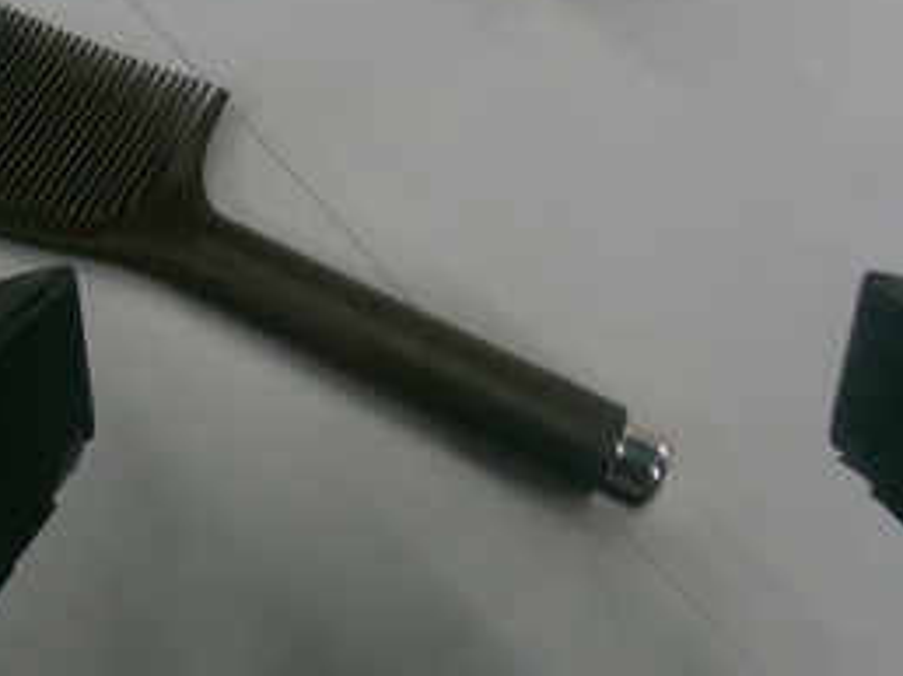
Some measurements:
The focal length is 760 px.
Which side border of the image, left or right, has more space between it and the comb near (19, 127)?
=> Right.
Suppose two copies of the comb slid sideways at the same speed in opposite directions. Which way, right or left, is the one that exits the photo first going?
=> Left.
